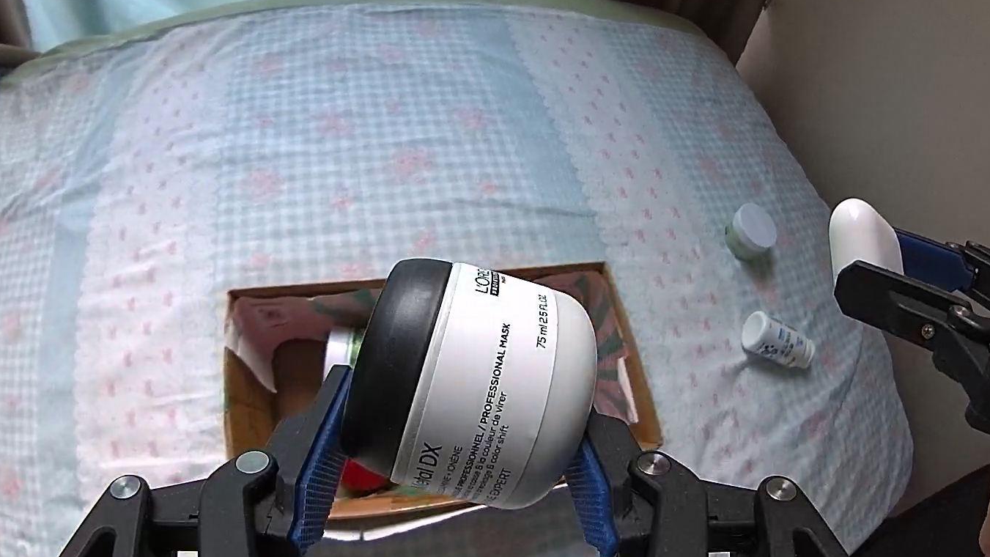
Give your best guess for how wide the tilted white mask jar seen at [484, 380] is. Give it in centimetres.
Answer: The physical width of the tilted white mask jar seen at [484, 380] comes out to 4.8 cm.
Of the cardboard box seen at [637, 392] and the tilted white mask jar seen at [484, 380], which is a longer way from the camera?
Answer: Comparing the cardboard box seen at [637, 392] with the tilted white mask jar seen at [484, 380], the object at greater depth is the cardboard box.
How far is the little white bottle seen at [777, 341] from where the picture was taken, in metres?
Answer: The camera is separated from the little white bottle seen at [777, 341] by 0.427 m.
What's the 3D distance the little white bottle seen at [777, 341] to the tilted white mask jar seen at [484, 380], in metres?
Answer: distance from the little white bottle seen at [777, 341] to the tilted white mask jar seen at [484, 380] is roughly 0.515 m
